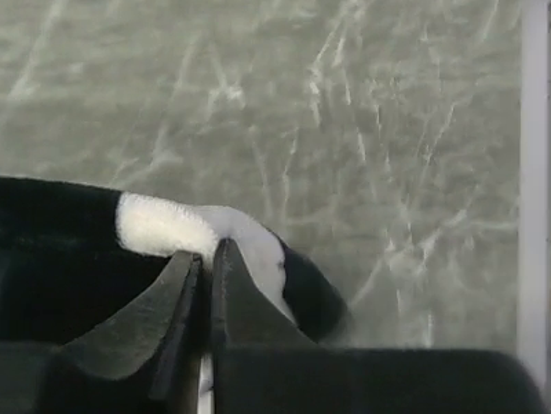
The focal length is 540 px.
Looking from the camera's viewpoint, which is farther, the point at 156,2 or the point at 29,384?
the point at 156,2

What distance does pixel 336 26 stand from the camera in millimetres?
404

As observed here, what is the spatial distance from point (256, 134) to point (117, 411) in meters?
0.35

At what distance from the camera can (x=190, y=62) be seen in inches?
15.59

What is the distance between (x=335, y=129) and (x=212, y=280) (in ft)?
0.97

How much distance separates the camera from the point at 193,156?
0.39 metres

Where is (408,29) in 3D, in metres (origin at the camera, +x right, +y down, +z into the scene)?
(0.098, -0.132, 0.406)

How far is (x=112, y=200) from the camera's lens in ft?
0.52

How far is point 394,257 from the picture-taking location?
1.247 feet

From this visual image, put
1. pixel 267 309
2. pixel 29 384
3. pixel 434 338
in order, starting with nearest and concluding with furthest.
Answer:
pixel 29 384 < pixel 267 309 < pixel 434 338

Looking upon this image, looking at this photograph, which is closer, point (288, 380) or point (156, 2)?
point (288, 380)

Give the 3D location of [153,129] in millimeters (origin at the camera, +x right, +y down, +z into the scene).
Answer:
(-89, -57, 388)

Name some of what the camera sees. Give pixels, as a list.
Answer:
- pillowcase [40,222]

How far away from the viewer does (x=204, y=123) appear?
390 millimetres

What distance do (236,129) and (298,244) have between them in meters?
0.09

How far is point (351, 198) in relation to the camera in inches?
15.17

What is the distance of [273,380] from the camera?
3.3 centimetres

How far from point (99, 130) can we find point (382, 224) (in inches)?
8.39
